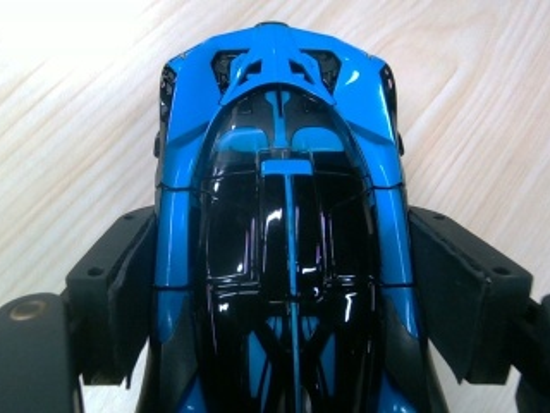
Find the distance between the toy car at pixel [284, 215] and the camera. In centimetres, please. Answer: Estimated at 7.7cm.
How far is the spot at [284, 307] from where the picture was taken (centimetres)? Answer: 7.4cm, roughly.
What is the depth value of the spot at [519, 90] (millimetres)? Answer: Depth: 154mm.
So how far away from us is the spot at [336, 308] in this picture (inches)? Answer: I'd say 3.0in.
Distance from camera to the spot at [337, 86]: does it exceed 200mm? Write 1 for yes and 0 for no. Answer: 0
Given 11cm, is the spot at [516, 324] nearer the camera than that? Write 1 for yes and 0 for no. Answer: 1
